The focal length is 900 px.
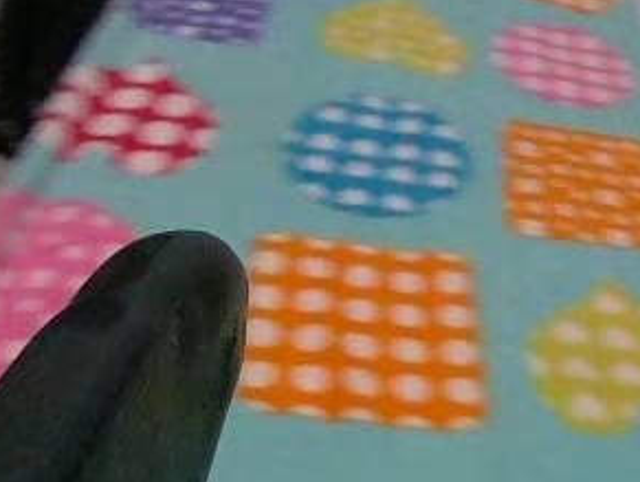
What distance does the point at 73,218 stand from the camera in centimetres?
55.4

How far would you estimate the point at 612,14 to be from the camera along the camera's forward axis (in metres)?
0.843

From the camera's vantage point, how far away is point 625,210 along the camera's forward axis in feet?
2.034

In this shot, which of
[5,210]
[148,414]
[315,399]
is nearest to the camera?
[148,414]

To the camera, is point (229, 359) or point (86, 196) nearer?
point (229, 359)

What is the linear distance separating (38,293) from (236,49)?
0.282 m

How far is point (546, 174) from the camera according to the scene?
25.28 inches

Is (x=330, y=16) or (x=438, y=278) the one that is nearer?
(x=438, y=278)

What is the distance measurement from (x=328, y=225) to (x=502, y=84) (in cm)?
23.8

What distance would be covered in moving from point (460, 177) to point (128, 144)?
0.222 m

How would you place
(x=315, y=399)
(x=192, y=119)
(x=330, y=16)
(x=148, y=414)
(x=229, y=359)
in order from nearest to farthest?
(x=148, y=414) < (x=229, y=359) < (x=315, y=399) < (x=192, y=119) < (x=330, y=16)

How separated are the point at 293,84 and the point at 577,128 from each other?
224 mm

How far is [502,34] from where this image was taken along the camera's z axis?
2.576ft

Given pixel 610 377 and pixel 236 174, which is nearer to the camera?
pixel 610 377

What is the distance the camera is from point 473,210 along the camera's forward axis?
60.3 centimetres

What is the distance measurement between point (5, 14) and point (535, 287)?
787mm

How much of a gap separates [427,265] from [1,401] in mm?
495

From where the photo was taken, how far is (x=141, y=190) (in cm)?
58.0

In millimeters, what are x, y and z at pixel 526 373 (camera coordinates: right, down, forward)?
(118, 75, 498)

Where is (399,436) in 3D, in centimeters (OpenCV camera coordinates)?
(4.2, 10.0, 45.9)

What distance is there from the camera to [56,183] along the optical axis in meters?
0.574

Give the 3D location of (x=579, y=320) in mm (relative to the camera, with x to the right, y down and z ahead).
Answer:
(159, 48, 532)

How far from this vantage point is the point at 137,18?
718 mm
